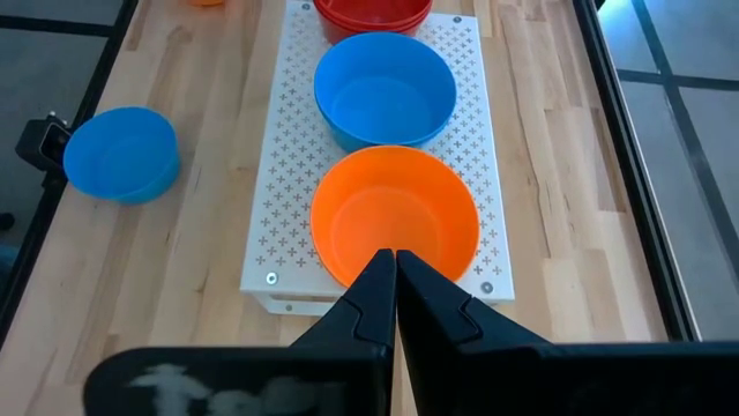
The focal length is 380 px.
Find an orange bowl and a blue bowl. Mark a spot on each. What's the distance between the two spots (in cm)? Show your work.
Orange bowl: at (394, 202), depth ≈ 29.6 cm
Blue bowl: at (386, 88), depth ≈ 35.8 cm
Difference in the image plane ≈ 11.0 cm
Depth difference = 35.8 - 29.6 = 6.2 cm
Distance = √(difference in the image plane² + depth difference²) = √(11.0² + 6.2²) = 12.6 cm
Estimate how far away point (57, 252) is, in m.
0.41
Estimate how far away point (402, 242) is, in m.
0.29
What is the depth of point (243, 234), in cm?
44.1
